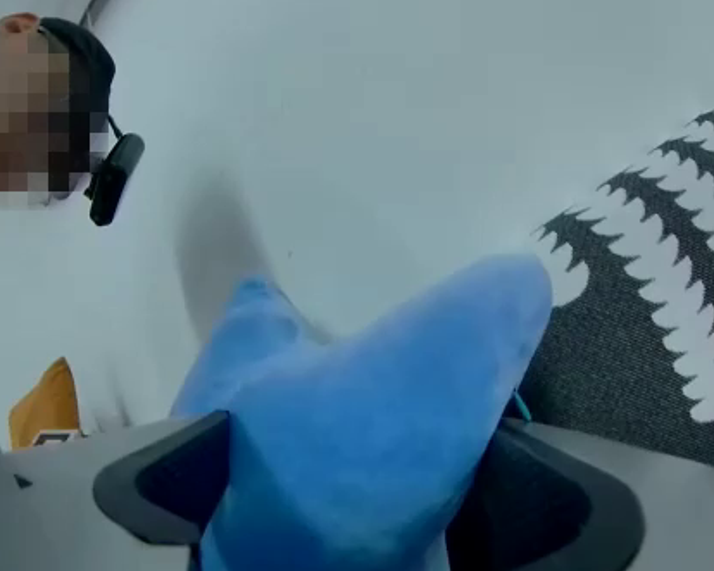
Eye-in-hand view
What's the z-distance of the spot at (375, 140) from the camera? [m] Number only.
0.235
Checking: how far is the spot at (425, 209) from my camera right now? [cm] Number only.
22.6
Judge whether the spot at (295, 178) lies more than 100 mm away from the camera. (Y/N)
Y
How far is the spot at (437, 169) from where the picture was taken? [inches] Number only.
8.6
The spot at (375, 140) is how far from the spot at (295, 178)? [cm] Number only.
9.4
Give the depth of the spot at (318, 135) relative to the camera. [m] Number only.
0.255
